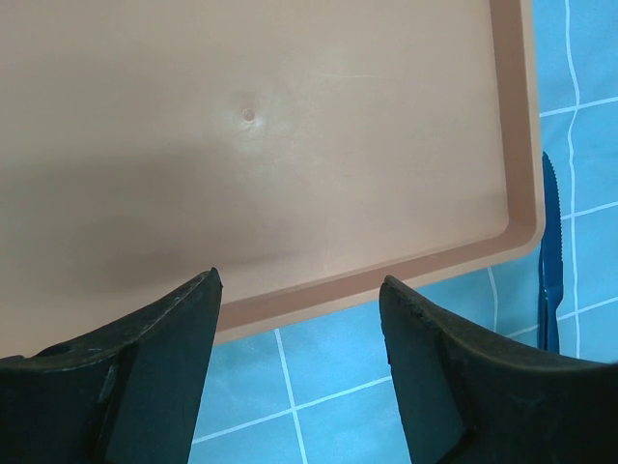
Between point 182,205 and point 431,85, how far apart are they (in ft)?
0.53

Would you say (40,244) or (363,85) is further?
(363,85)

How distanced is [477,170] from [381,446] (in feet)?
0.69

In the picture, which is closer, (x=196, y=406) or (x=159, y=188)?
(x=196, y=406)

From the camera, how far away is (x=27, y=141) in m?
0.18

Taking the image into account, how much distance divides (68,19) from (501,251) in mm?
270

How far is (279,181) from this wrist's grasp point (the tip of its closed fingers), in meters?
0.08

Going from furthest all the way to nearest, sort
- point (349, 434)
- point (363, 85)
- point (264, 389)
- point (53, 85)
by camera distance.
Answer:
point (349, 434) > point (264, 389) > point (363, 85) > point (53, 85)

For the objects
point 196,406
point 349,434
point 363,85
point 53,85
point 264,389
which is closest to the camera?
point 196,406

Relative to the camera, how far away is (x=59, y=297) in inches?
7.80

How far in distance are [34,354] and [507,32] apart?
324 millimetres

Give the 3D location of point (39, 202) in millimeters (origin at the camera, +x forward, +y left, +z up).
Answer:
(188, 132, 16)

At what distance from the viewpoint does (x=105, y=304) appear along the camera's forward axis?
204 millimetres

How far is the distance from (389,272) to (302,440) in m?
0.14

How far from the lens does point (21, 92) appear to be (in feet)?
0.59

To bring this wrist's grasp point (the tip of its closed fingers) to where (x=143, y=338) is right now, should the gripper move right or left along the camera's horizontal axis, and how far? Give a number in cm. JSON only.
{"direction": "left", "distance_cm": 3.3}

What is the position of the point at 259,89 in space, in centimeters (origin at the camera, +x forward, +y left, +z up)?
(20.5, 2.3, 7.8)

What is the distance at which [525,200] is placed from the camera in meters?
0.24

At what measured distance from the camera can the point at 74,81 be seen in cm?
18.3

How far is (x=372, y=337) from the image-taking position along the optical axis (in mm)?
265

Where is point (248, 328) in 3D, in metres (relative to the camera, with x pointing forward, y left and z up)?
(0.204, 0.029, -0.050)

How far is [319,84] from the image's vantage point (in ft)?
0.69

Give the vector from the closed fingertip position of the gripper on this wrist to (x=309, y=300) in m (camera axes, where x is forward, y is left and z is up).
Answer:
(0.068, -0.006, -0.019)

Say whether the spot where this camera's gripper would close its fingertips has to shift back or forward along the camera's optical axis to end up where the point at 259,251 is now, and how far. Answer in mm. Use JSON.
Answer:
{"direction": "forward", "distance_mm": 70}

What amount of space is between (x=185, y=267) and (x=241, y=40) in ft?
0.41

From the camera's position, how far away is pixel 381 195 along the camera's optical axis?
23.2cm

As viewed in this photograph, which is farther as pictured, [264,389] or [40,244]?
[264,389]
